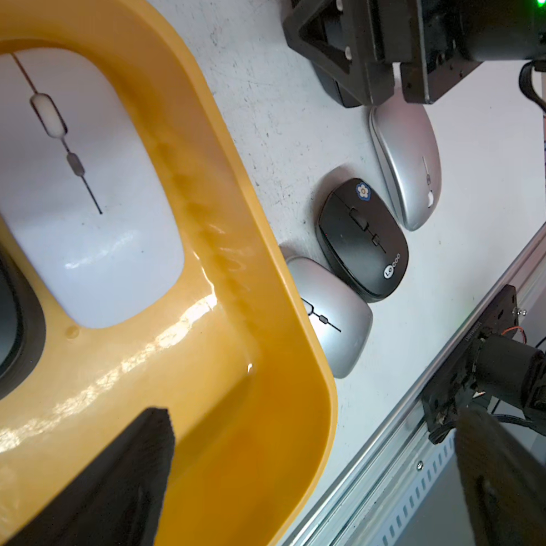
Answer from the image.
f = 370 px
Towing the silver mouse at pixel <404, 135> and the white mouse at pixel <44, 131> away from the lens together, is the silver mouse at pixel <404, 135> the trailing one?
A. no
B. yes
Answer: A
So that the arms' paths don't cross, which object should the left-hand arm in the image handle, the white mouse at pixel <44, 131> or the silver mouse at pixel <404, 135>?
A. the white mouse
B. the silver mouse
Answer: A
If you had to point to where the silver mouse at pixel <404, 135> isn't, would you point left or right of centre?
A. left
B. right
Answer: A
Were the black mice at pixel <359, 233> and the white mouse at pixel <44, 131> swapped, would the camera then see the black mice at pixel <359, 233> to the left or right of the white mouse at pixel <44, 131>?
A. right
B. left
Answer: B
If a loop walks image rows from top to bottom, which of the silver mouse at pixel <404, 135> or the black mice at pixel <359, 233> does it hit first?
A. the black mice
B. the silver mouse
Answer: B
